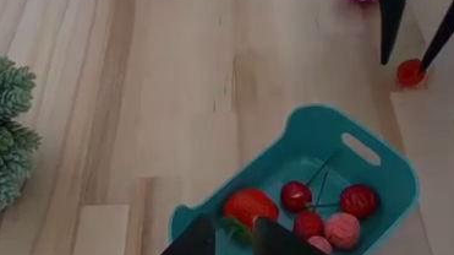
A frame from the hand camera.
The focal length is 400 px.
Input: Could a parallel gripper set to 4.1 centimetres close around the strawberry at pixel (357, 195)?
Output: Yes.
Input: what depth is the teal tupperware at pixel (320, 131) at
A rough figure will do. Don't use digits.
Output: Thirty-one centimetres.
Input: Depth of the strawberry at pixel (357, 195) from the viewer? A rough figure will do. Don't use digits.
Output: Twenty-nine centimetres.
